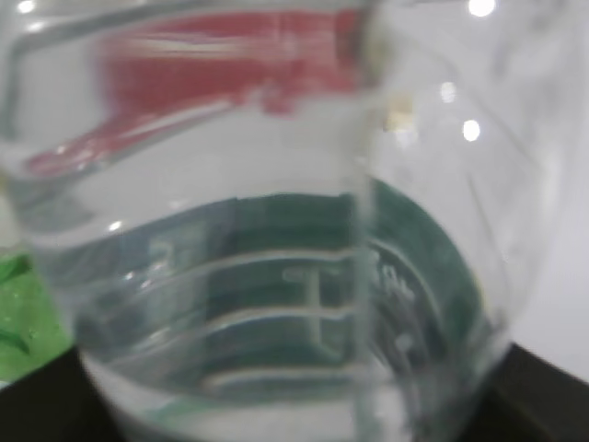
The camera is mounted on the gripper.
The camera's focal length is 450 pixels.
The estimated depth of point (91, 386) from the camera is 3 in.
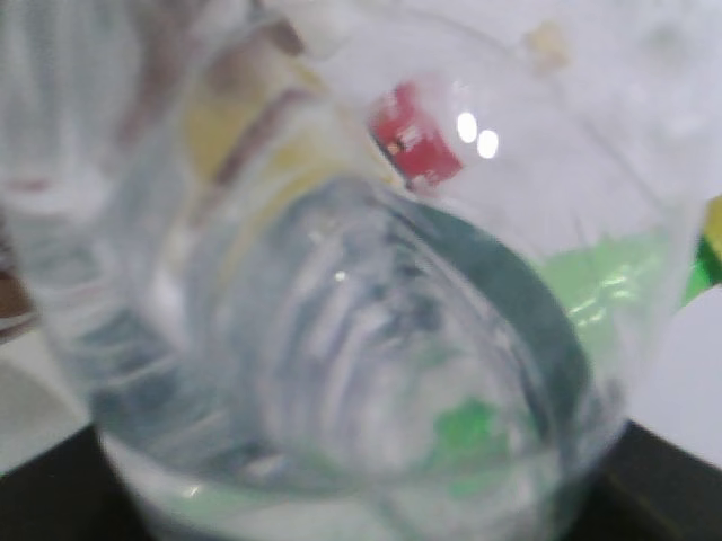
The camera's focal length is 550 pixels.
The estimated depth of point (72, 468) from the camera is 3 in.
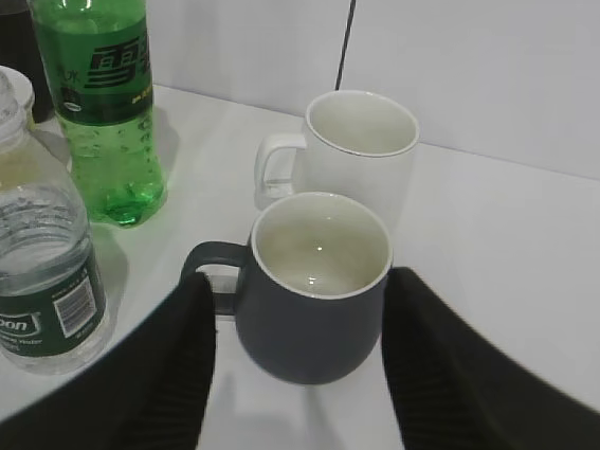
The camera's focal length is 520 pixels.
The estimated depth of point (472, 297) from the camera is 14 in.
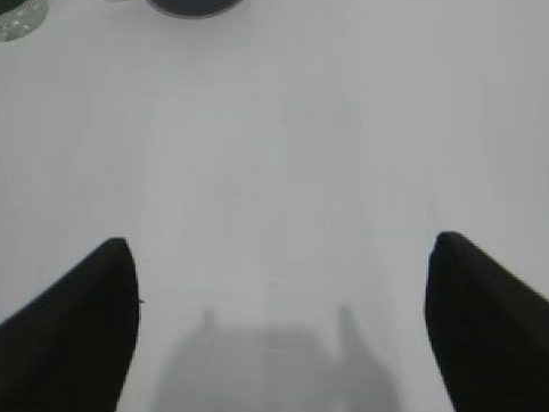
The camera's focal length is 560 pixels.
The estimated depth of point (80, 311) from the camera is 4 in.
